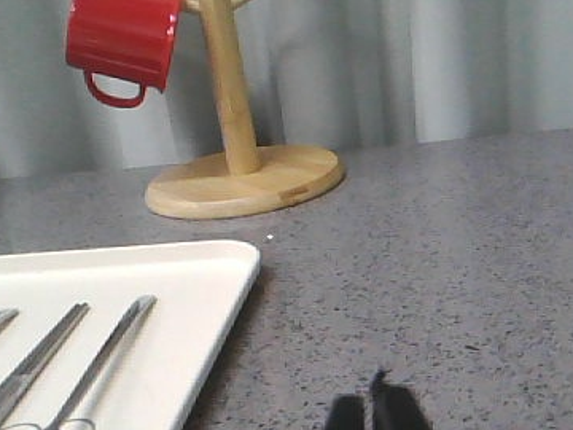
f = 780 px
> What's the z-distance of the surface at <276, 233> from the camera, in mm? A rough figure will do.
499 mm
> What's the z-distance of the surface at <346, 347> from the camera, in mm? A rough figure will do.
348 mm
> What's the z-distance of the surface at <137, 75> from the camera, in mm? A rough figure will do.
544 mm
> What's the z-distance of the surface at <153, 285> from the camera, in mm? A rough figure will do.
446 mm
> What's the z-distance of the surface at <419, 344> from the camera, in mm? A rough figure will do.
341 mm
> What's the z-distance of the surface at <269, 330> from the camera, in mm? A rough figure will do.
376 mm
